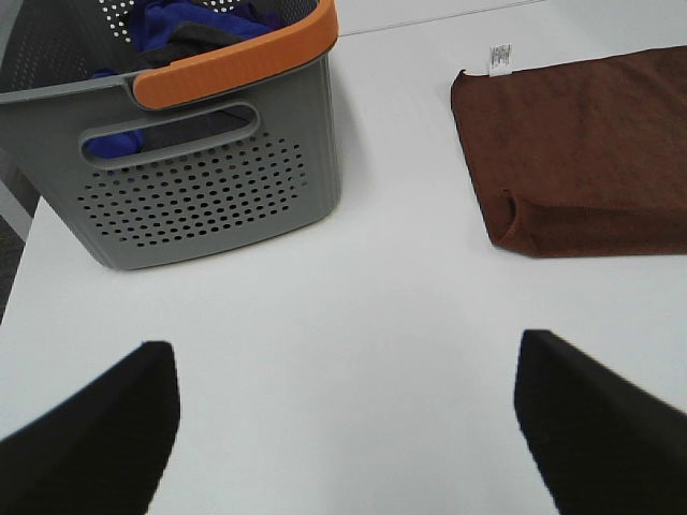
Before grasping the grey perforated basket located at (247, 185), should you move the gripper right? no
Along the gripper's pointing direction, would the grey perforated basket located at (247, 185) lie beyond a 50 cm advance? no
